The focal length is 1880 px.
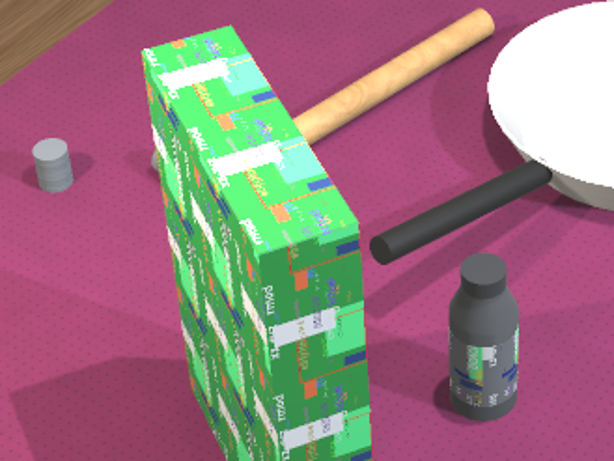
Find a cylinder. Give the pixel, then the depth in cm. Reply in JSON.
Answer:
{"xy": [53, 165], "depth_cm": 146.8}

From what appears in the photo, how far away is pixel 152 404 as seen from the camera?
4.314ft

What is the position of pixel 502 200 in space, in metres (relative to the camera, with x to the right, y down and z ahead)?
(0.144, -0.022, 1.381)

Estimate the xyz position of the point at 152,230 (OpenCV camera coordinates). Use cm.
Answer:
(-11.9, 0.0, 144.7)

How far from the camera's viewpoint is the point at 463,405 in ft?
4.20

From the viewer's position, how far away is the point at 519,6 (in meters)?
1.63

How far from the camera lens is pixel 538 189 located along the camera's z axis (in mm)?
1455

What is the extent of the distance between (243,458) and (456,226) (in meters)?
0.26

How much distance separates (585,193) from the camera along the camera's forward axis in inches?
55.79

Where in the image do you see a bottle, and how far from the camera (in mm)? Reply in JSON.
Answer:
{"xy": [484, 340], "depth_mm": 1230}

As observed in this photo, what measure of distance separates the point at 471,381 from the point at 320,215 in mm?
296

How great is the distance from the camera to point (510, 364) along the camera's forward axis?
1256 mm

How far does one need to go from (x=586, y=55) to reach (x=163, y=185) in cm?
50.6

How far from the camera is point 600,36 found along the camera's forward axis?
155.8cm

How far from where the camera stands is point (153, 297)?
4.570 feet

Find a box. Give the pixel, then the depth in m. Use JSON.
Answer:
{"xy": [267, 305], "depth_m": 1.012}
